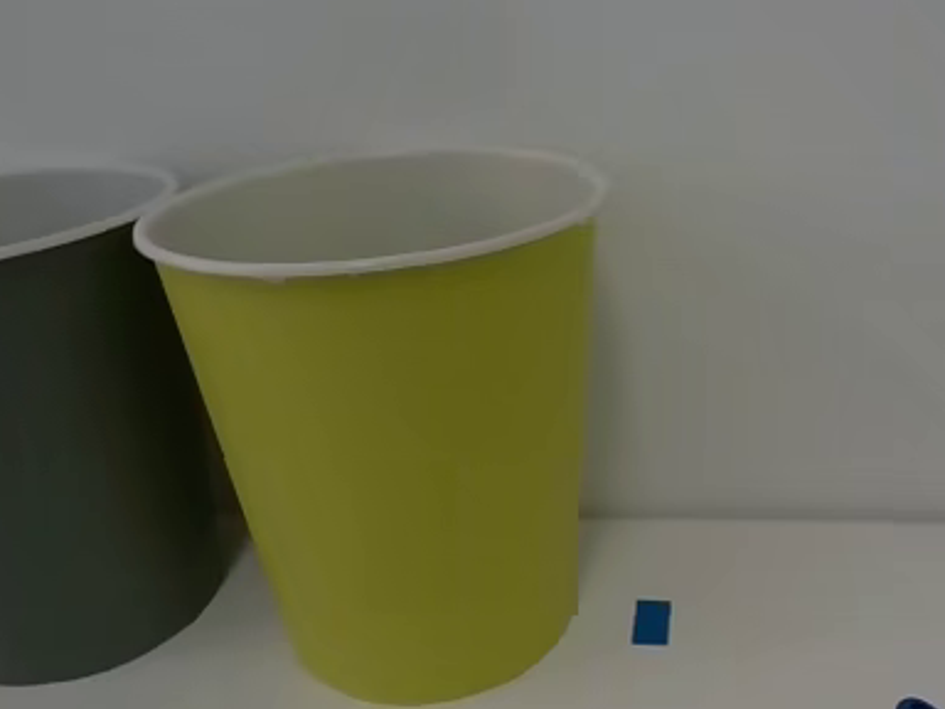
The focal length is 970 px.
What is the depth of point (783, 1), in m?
0.465
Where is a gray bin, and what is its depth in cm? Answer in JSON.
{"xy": [77, 449], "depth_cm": 44.5}
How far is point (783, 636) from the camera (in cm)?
50.9
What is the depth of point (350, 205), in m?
0.519
